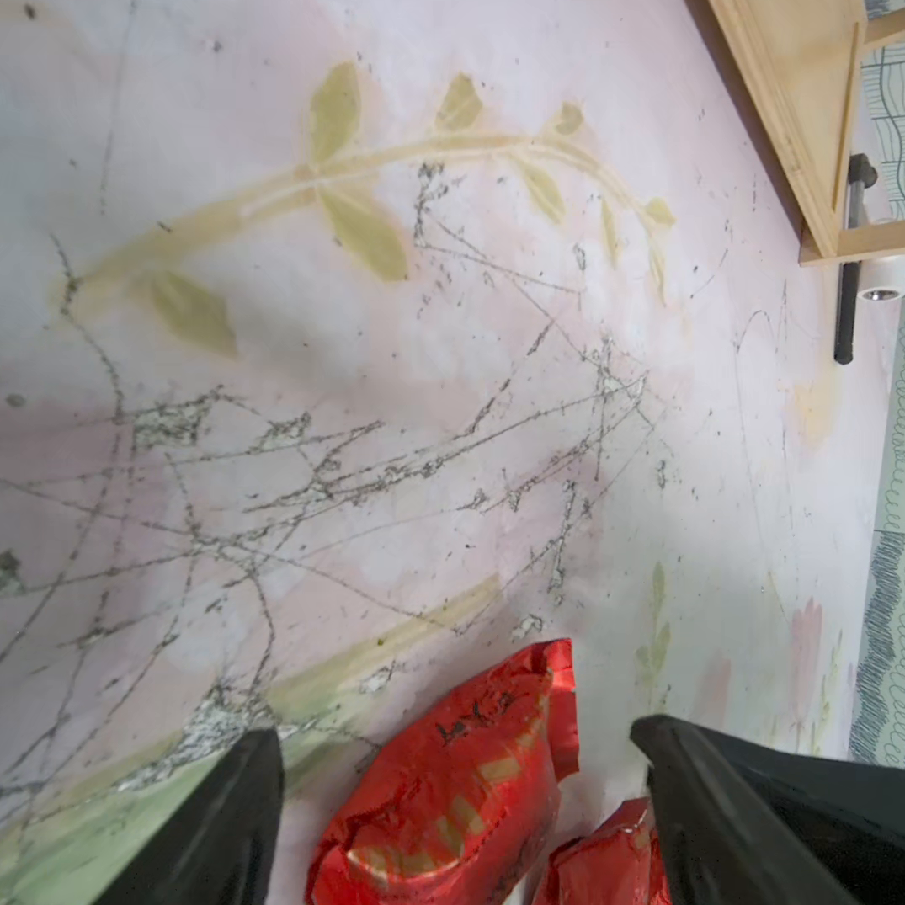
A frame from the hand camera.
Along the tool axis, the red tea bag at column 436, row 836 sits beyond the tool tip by 1.7 cm.
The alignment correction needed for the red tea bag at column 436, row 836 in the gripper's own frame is 0.7 cm left and 4.9 cm down.
